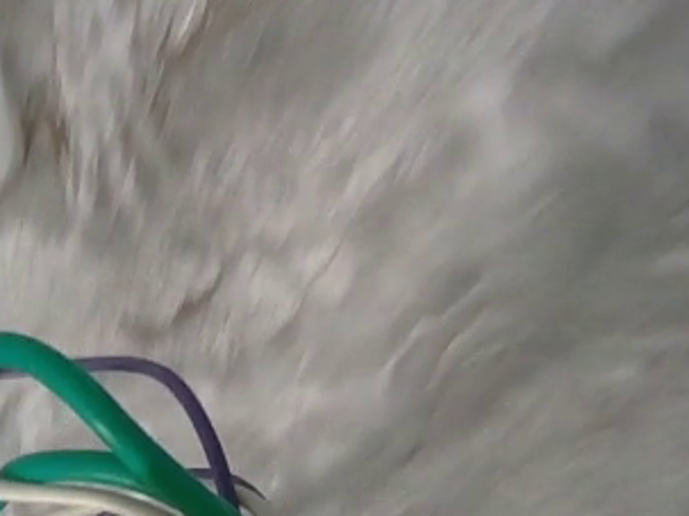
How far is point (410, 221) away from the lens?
0.17 m

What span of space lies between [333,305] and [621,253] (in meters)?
0.06

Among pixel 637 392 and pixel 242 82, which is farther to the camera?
pixel 242 82

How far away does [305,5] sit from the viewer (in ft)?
0.60

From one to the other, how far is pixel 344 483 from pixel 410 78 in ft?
0.26

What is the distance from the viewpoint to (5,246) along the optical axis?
27.0cm

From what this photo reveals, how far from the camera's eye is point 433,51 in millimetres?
162

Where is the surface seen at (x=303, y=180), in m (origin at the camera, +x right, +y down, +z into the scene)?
(-0.009, -0.016, 0.183)

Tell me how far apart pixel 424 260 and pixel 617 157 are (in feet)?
0.13

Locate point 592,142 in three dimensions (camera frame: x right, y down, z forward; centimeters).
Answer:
(3.8, -1.8, 14.2)

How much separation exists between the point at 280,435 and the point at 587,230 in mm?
79

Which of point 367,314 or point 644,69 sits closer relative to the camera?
point 644,69

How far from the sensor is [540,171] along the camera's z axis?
148 millimetres

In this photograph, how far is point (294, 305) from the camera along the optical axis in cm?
18.4

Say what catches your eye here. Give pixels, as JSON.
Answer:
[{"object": "green wire", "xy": [39, 355]}]

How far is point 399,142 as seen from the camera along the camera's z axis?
0.17m

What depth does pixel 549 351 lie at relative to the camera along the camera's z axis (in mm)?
145

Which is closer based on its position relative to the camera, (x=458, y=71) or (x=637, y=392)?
(x=637, y=392)
